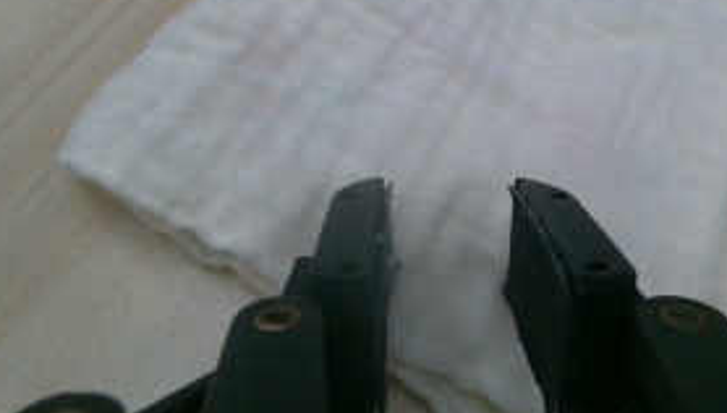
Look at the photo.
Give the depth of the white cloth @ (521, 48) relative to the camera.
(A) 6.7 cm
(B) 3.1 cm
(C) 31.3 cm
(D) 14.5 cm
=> (D) 14.5 cm
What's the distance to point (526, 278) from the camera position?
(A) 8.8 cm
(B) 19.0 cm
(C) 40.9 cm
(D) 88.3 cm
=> (A) 8.8 cm
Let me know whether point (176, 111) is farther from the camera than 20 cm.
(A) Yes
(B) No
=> (B) No
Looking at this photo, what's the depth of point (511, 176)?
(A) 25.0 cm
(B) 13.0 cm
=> (B) 13.0 cm
